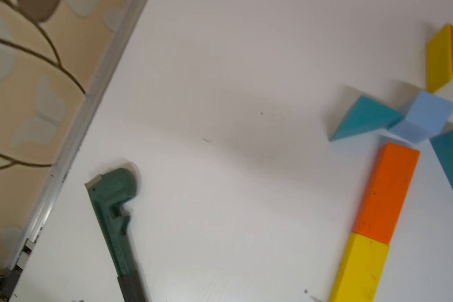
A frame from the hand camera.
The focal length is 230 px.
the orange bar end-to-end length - 0.089 meters
